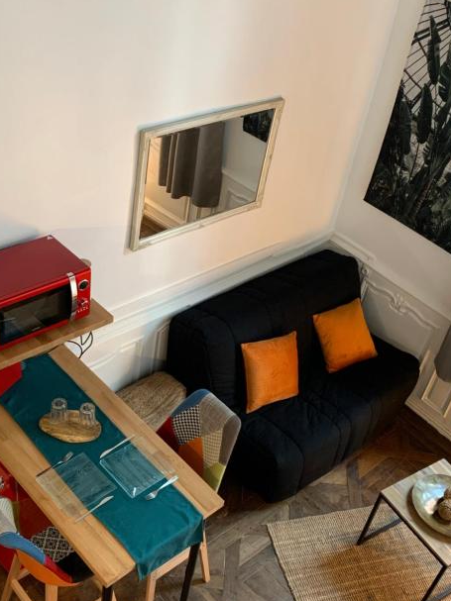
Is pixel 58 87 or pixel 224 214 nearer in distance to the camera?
pixel 58 87

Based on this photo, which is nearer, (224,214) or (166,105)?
(166,105)

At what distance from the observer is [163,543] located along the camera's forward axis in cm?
259

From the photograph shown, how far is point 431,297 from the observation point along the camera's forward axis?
4065 mm

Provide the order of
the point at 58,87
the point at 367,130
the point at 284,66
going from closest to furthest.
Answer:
the point at 58,87 < the point at 284,66 < the point at 367,130

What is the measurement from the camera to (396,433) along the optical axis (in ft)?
14.1

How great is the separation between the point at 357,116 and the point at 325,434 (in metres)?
1.72

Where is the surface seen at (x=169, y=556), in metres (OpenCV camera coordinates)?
(-0.21, 0.97, 2.71)

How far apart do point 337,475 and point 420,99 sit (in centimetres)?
203

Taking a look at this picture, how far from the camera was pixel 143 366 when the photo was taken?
12.5 ft

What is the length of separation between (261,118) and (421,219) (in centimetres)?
109

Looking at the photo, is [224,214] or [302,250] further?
[302,250]

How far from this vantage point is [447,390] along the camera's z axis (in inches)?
166

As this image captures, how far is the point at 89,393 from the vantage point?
309 cm

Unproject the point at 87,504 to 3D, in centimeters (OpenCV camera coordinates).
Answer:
(-51, 76, 267)

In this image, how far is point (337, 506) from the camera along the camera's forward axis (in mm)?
3801

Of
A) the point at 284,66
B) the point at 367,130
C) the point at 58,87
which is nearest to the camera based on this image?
the point at 58,87

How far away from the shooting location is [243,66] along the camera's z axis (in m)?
3.21

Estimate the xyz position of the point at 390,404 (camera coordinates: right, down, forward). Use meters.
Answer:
(0.90, 0.57, 3.99)

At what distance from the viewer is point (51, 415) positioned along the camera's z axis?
293 centimetres

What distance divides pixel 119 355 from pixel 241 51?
1542 millimetres

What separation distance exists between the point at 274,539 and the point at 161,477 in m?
1.04

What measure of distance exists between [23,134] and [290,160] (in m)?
1.60
